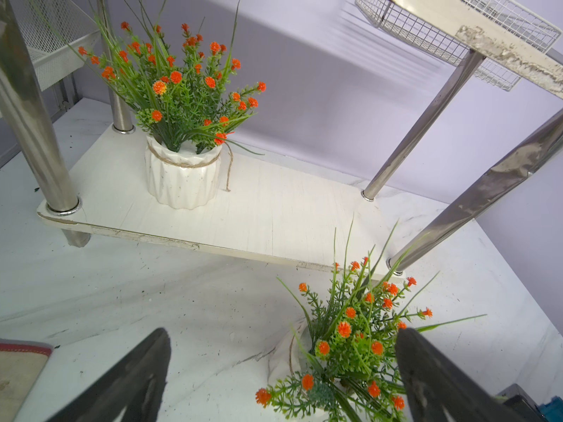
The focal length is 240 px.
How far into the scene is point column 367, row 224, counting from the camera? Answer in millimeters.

about 441 mm

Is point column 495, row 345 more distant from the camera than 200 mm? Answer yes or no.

yes

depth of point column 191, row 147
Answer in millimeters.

about 298 mm

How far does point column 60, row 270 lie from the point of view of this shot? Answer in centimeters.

about 29.1 cm

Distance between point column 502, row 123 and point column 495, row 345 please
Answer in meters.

about 0.507 m

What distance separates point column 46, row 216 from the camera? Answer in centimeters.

about 25.9 cm

